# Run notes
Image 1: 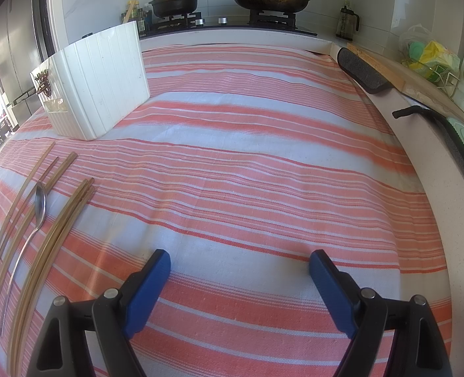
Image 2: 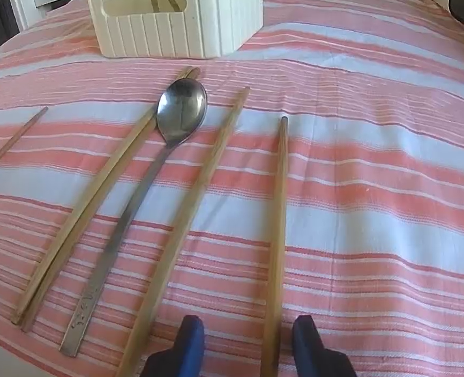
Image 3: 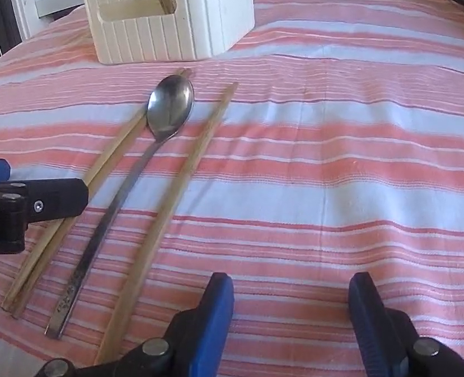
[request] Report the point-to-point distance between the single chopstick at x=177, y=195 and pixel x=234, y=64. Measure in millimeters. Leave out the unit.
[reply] 160
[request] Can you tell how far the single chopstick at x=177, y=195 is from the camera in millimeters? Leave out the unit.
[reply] 168
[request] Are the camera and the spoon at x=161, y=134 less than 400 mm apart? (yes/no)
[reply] Yes
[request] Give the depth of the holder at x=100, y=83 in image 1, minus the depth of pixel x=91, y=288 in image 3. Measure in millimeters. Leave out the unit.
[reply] 38
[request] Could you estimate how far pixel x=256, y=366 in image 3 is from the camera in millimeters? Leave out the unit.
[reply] 102
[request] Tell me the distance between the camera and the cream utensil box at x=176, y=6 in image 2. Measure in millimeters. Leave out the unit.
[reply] 257
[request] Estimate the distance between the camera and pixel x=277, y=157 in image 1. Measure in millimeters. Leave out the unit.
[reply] 165
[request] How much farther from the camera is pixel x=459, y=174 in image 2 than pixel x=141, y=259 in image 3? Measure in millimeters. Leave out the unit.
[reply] 30
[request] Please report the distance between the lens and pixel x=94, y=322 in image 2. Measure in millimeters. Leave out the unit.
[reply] 121
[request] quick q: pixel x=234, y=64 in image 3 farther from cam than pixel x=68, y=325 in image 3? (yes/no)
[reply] Yes
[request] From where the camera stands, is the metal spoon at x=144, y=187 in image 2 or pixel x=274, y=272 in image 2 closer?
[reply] pixel x=274, y=272 in image 2
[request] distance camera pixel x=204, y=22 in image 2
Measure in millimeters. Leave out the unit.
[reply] 260
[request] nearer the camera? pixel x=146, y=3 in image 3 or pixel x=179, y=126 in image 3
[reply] pixel x=179, y=126 in image 3
